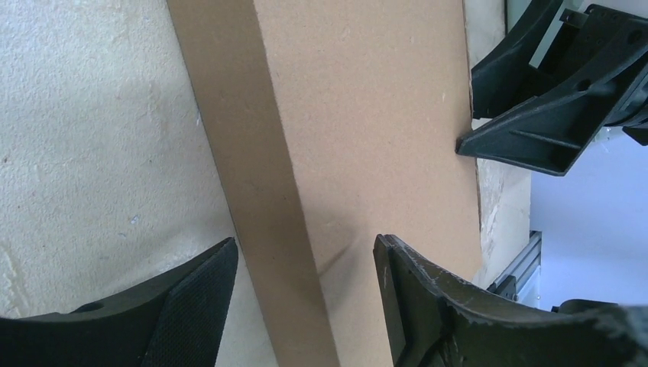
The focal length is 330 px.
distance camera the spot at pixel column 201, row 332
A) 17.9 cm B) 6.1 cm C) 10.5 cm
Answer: C
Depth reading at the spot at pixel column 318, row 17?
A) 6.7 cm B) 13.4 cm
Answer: B
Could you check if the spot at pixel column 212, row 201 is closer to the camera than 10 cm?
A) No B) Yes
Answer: A
